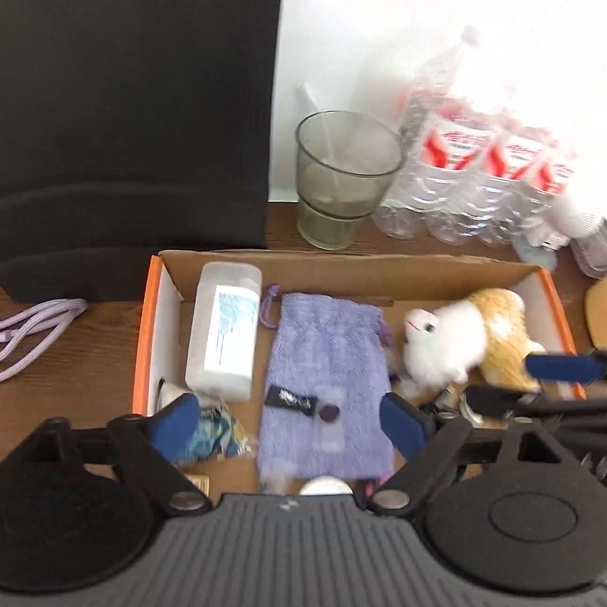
If a crop box centered on the white-and-tan plush toy were slid until it was centered on the lilac knitted pouch, would it slide left or right?

left

Drawing a vertical line through the lilac knitted pouch, how many of the white-and-tan plush toy and the lilac knitted pouch lie strictly to its left in the picture: none or one?

none

